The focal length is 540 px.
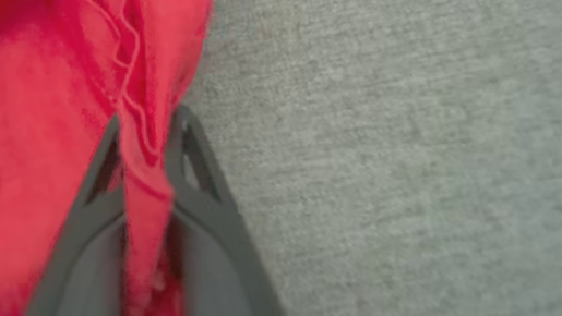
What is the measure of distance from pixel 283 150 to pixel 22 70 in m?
0.061

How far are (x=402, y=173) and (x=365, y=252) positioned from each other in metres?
0.018

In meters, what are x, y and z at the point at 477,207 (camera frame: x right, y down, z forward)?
(0.036, 0.009, 0.116)

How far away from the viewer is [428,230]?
4.51 inches

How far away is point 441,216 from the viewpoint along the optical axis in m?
0.115

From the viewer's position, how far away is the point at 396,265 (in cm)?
11.2

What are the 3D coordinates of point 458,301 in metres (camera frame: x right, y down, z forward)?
(0.030, 0.025, 0.110)

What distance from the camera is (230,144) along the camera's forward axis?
12.0 centimetres

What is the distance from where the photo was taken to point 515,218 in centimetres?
11.5

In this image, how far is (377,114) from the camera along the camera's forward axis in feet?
0.403

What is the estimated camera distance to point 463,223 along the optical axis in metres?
0.115

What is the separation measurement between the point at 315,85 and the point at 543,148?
1.73 inches

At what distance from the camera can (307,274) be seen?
0.111 meters

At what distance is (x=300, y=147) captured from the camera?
0.393 feet

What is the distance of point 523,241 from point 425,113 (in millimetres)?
29

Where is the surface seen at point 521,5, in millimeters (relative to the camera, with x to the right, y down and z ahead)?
(52, -34, 133)
